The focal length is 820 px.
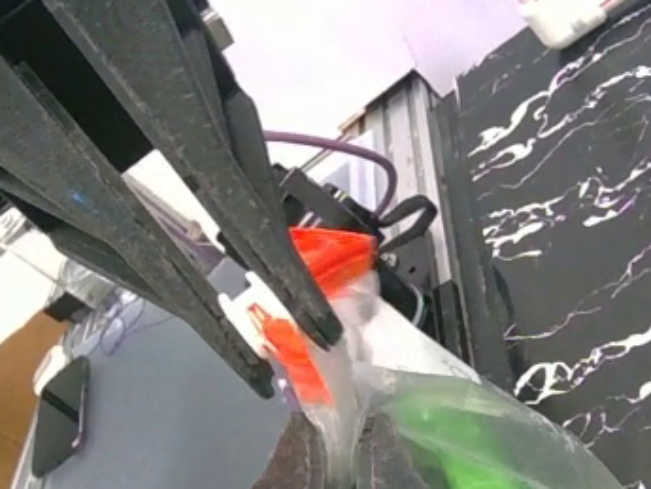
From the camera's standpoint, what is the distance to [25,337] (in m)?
1.277

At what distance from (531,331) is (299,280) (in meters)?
0.366

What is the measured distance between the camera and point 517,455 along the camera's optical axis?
163 millimetres

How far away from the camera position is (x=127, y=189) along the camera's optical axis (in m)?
0.154

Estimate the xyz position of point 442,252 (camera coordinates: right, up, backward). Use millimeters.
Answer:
(87, -7, -607)

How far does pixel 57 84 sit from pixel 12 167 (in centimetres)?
4.0

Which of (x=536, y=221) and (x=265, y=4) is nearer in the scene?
(x=536, y=221)

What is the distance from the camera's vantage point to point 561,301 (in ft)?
1.610

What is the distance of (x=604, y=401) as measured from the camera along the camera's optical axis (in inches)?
16.60

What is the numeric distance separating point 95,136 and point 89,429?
0.715 metres

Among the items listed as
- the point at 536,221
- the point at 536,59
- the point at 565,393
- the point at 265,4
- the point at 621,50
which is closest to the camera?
the point at 565,393

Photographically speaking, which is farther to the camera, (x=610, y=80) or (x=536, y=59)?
(x=536, y=59)

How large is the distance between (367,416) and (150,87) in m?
0.070

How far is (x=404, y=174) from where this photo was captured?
72.0 centimetres

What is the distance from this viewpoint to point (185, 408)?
2.398ft

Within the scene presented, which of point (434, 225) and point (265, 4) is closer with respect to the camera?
point (434, 225)

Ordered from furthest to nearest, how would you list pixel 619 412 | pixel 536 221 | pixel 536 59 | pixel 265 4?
pixel 265 4
pixel 536 59
pixel 536 221
pixel 619 412

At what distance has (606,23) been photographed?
2.101ft

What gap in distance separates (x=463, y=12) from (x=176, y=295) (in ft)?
2.172

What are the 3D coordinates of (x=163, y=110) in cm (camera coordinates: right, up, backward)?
(-2.9, 2.4, -15.1)

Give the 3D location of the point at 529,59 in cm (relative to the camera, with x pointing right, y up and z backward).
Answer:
(16.9, 15.2, -68.8)

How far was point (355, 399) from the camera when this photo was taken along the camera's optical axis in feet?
0.450

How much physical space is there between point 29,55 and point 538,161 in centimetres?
47.1
